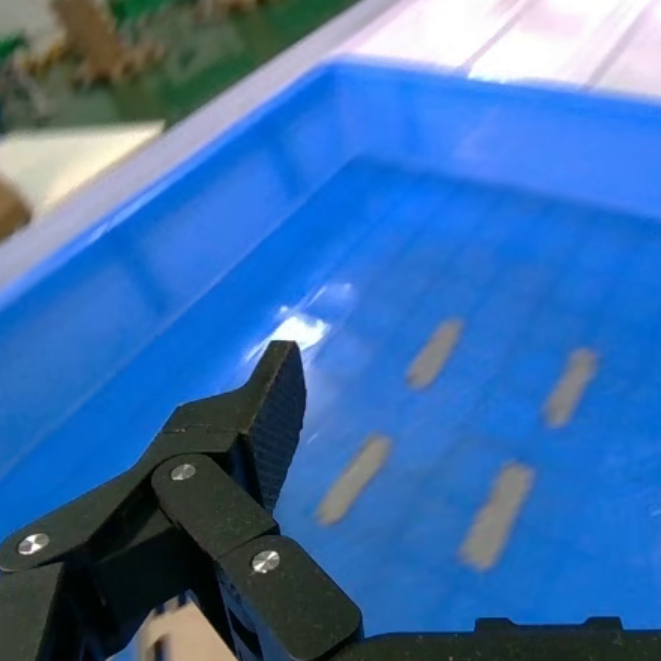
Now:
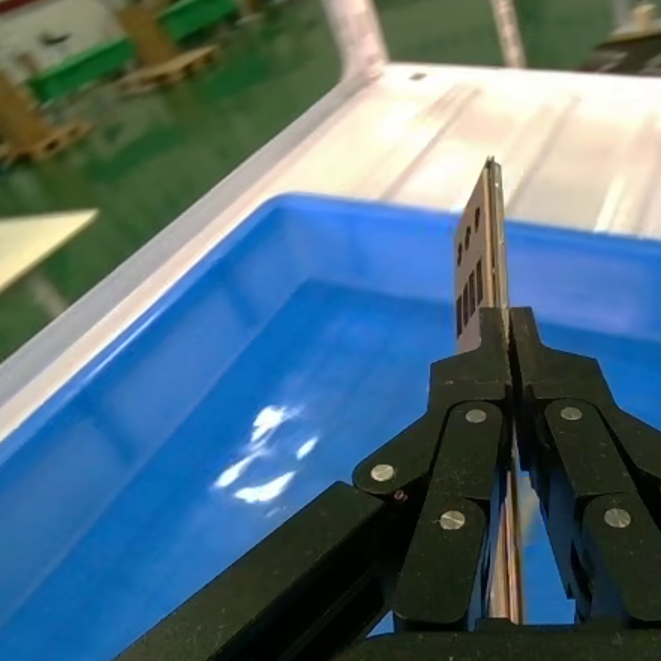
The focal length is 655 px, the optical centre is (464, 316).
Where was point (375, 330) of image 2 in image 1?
[425, 207]
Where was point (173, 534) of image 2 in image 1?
[200, 385]
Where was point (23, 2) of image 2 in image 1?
out of view
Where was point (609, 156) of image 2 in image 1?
out of view
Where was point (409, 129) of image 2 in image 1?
[478, 21]
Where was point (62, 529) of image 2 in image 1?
[91, 370]
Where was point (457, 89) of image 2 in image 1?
out of view
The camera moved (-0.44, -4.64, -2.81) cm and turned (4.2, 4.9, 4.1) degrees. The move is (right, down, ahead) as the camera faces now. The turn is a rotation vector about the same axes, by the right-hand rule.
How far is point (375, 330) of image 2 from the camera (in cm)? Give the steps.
In image 1: (425, 207)
Lens distortion: small
Without the rotation = (425, 207) rotated by (-4.2, -4.9, -4.1) degrees = (363, 260)
Disparity in y = 260 - 330 = -70 px
Pixels from centre = 260 - 316 = -56 px
Depth = (focal length * move down - pixels from centre * move ahead) / disparity = (655 * (-4.64) - (-56) * (-2.81)) / (-70) = (-3039.2 - 157.36) / (-70) = -3196.56 / (-70) = 45.7 cm
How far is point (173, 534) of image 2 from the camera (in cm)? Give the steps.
In image 1: (200, 385)
Lens distortion: small
Without the rotation = (200, 385) rotated by (-4.2, -4.9, -4.1) degrees = (137, 460)
Disparity in y = 460 - 534 = -74 px
Pixels from centre = 460 - 316 = 144 px
Depth = (focal length * move down - pixels from centre * move ahead) / disparity = (655 * (-4.64) - 144 * (-2.81)) / (-74) = (-3039.2 - (-404.64)) / (-74) = -2634.56 / (-74) = 35.6 cm
